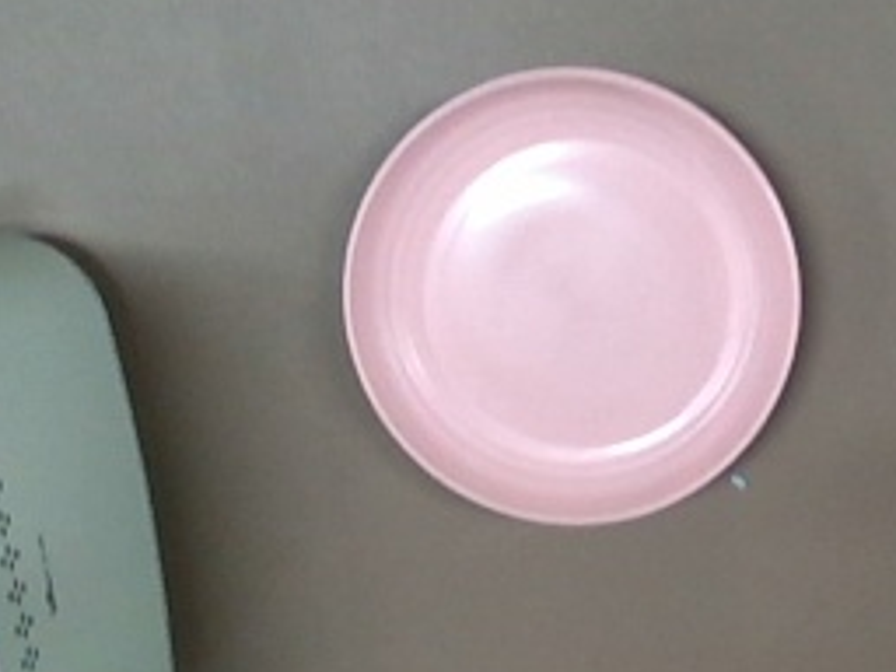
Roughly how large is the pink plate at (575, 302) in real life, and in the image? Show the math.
Physical size ≈ 20.1 cm
Edge pixels: (574, 71), (574, 523)
Apparent size = 523 - 71 = 452 px
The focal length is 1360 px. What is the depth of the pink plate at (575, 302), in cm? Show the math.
Depth = focal length · physical size / apparent size = 1360 · 20.1 / 452 = 60.5 cm
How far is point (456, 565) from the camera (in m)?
0.64
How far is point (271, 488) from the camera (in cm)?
63.4
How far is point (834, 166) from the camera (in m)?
0.59
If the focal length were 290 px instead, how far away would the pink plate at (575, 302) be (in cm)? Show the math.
Depth = focal length · physical size / apparent size = 290 · 20.1 / 452 = 12.9 cm
